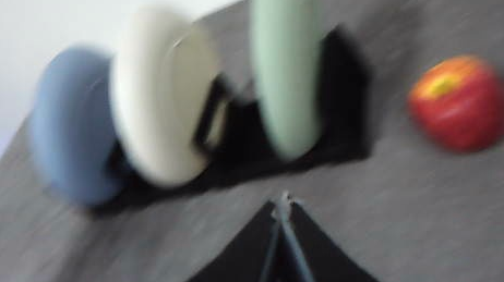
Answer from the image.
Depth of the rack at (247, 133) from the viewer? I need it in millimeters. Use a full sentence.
From the lens, the rack at (247, 133) is about 577mm away.
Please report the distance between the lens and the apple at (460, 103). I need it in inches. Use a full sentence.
The depth of the apple at (460, 103) is 14.7in.
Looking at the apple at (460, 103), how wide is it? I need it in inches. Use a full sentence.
Width-wise, the apple at (460, 103) comes in at 2.8in.
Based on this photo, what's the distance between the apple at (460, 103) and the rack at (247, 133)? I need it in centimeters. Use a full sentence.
The straight-line distance between the apple at (460, 103) and the rack at (247, 133) is 27.2cm.
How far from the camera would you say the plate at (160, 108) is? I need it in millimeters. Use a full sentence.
From where the picture was taken, the plate at (160, 108) is about 469mm away.
